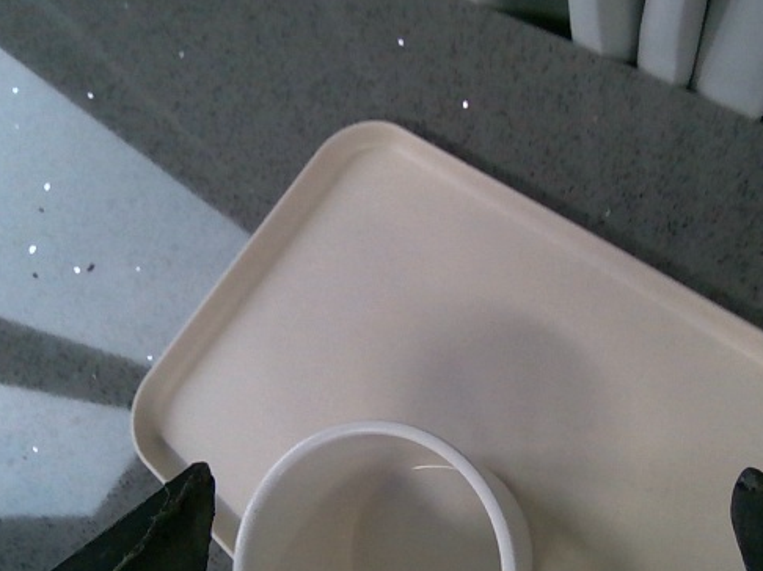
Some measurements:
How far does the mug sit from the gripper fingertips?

19.4cm

